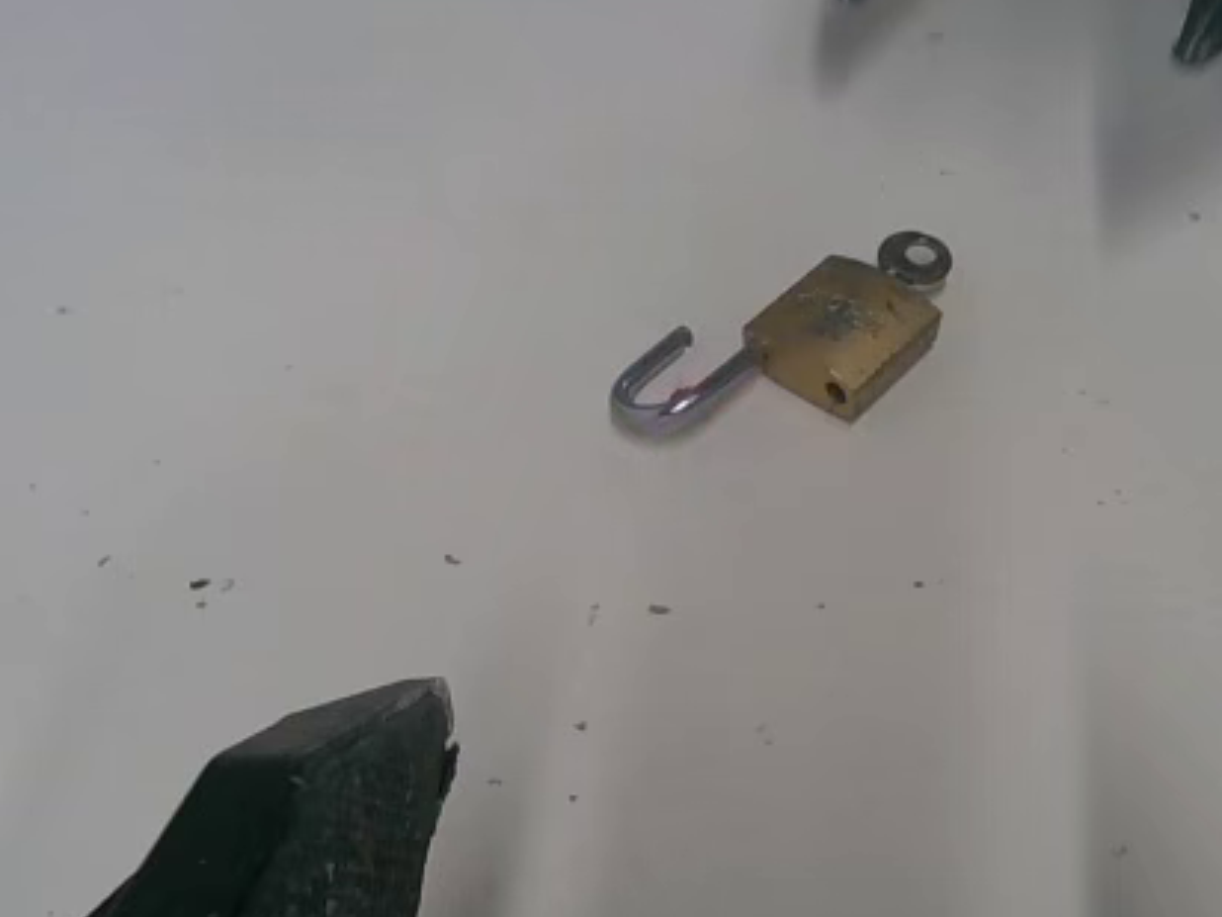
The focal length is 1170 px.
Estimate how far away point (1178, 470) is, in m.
0.17
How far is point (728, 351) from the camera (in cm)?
19.0
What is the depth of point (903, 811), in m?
0.14
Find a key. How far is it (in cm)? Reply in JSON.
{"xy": [912, 262], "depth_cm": 19.7}
